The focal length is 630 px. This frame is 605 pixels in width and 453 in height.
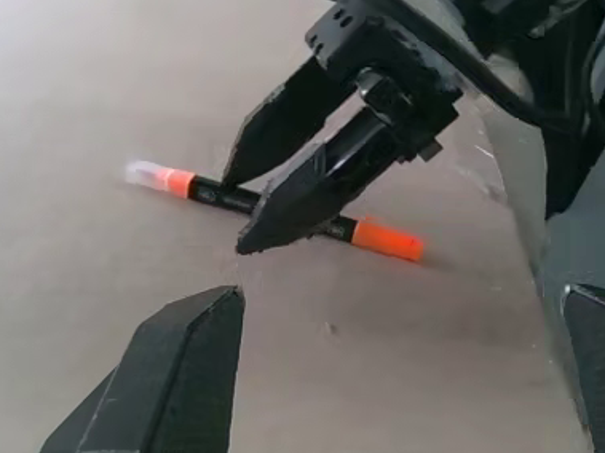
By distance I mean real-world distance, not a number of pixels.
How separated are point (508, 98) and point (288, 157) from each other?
0.103 meters

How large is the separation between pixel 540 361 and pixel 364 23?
140 mm

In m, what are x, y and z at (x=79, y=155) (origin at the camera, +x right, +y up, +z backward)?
(-0.099, 0.031, -0.290)

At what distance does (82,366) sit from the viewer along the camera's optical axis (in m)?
0.205

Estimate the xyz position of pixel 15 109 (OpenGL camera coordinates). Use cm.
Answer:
(-13.6, 5.5, -31.1)

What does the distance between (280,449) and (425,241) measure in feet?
0.405

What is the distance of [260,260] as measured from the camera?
0.252 meters

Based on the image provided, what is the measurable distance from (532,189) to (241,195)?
0.518 ft

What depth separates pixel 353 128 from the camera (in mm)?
241

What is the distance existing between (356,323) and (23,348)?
115 mm

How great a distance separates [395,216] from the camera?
289mm

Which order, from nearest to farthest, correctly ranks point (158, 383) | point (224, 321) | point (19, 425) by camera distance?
point (158, 383)
point (224, 321)
point (19, 425)

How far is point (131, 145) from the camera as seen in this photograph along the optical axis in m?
0.300

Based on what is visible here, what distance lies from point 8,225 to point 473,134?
0.811 ft

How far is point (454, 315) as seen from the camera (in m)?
0.245

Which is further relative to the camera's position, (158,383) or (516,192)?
(516,192)

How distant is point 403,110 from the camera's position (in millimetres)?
231

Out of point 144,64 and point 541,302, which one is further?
point 144,64

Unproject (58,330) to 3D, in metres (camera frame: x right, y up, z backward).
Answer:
(-0.082, -0.036, -0.215)

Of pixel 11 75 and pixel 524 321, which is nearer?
pixel 524 321

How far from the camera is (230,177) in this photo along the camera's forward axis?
284 mm

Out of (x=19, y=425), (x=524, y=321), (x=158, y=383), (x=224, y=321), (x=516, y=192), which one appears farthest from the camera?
(x=516, y=192)

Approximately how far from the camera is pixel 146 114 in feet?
1.058
